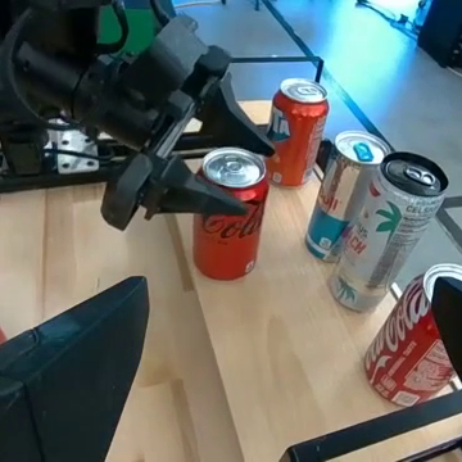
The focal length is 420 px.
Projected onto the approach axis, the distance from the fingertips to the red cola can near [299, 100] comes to 37.8 centimeters.
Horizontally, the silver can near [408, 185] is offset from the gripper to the right.
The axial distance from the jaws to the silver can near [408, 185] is 21.0 centimeters.
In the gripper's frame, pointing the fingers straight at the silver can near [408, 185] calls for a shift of 10.0 centimeters to the right and 2.6 centimeters down.
